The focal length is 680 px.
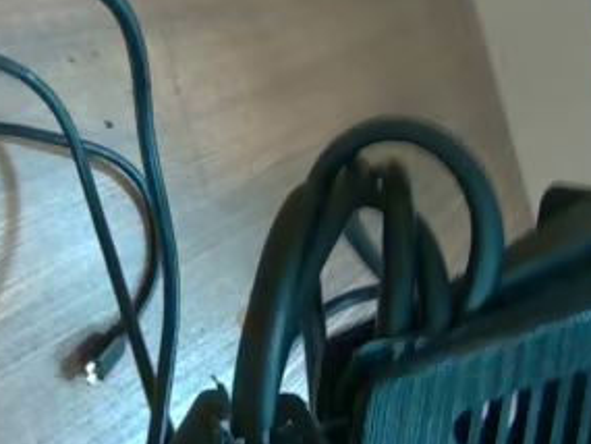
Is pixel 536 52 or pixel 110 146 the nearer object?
pixel 110 146

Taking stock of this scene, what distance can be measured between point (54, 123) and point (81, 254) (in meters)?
0.064

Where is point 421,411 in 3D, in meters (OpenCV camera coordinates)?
(0.019, 0.028, 0.102)

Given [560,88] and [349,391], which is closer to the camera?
[349,391]

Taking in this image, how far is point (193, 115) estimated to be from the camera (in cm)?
38.6

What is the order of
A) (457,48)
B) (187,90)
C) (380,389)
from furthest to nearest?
1. (457,48)
2. (187,90)
3. (380,389)

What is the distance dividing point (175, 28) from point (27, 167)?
0.426 feet

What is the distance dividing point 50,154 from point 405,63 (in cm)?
36.8

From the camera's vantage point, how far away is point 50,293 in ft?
0.993

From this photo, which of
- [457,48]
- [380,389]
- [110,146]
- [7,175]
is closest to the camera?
[380,389]

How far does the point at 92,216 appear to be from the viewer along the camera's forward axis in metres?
0.324

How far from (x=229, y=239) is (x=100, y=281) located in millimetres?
94

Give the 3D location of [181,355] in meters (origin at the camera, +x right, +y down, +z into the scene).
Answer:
(-0.061, 0.071, 0.360)

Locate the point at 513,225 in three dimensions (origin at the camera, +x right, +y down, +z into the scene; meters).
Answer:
(0.231, 0.003, 0.733)

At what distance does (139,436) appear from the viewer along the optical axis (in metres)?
0.334

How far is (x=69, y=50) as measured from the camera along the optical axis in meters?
0.323

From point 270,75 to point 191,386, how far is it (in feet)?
0.678

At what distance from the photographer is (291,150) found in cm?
45.4

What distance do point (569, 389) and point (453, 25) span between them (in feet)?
2.047

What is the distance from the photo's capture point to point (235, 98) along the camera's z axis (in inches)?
16.32

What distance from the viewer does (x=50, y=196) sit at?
0.307m

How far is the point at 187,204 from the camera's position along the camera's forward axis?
37.5 cm
